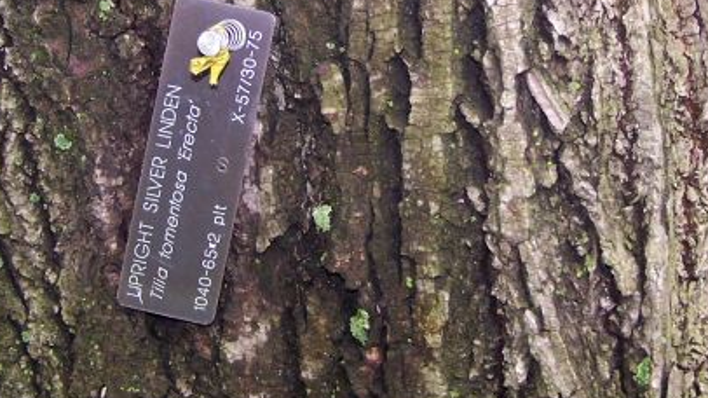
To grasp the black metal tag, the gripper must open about 3.3 centimeters.
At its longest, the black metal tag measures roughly 10.2 centimeters.
